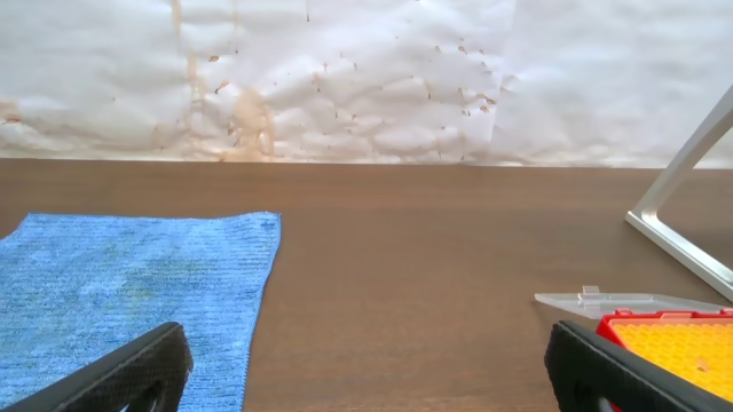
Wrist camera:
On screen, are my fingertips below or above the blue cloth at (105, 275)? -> The fingertips appear below the blue cloth at (105, 275) in the picture.
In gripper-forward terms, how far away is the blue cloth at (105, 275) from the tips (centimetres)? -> Still 20.3 cm.
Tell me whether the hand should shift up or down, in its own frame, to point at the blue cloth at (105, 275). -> The gripper should go down.
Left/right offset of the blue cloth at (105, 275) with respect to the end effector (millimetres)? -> Looks like 259 mm to the left.
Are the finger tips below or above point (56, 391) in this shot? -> The finger tips appear above point (56, 391) in the shot.
